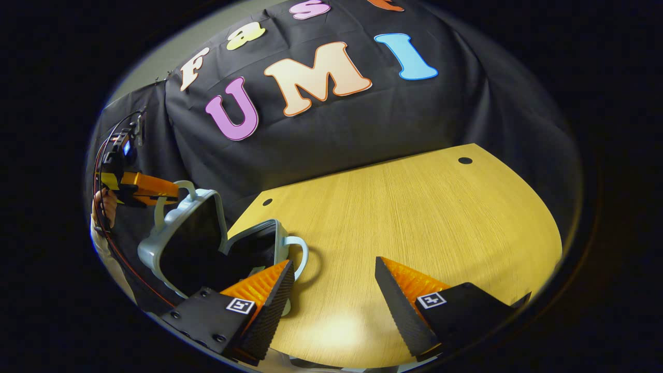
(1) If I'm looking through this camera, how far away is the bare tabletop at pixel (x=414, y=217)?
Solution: 367 millimetres.
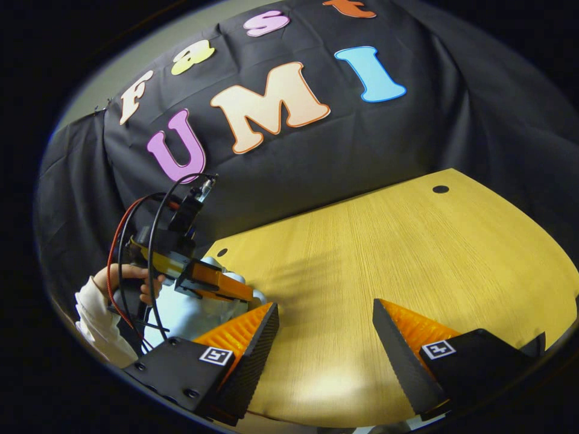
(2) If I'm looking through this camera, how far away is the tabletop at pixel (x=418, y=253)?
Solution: 329 millimetres.
